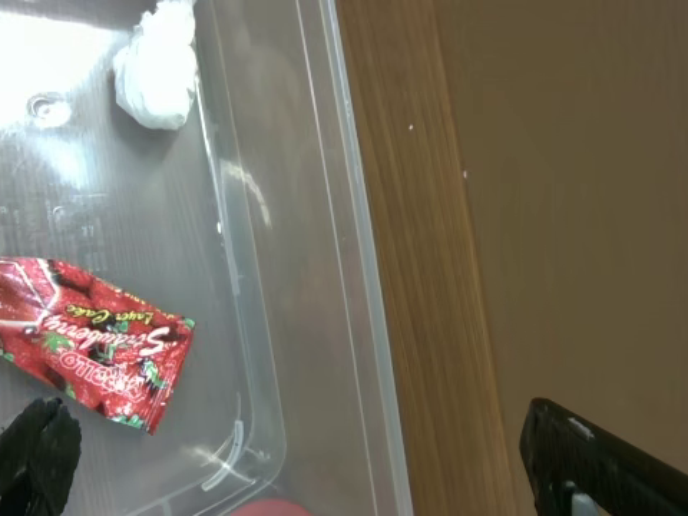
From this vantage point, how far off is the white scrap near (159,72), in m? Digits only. 0.219
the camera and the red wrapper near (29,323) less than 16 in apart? Yes.
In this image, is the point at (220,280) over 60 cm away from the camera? No.
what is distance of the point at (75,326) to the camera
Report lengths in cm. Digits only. 19.2
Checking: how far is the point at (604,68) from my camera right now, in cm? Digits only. 32.6
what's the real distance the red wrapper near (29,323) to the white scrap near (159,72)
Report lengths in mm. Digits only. 130
